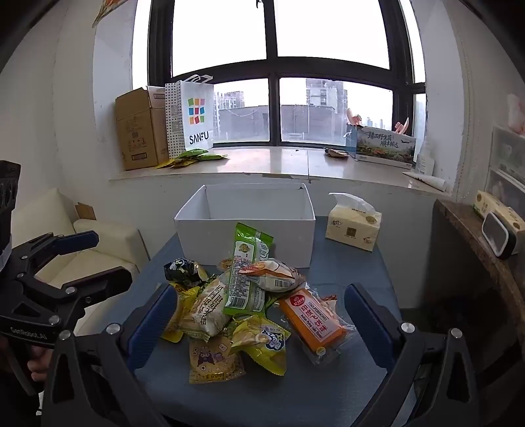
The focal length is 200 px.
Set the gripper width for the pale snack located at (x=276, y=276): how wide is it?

roughly 4.6 centimeters

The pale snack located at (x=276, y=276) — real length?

Around 7.2 centimeters long.

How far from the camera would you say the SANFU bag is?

I'd estimate 79.4 centimeters.

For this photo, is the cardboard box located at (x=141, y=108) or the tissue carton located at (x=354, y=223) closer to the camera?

It's the tissue carton.

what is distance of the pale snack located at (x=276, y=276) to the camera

It's 26.7 centimeters away.

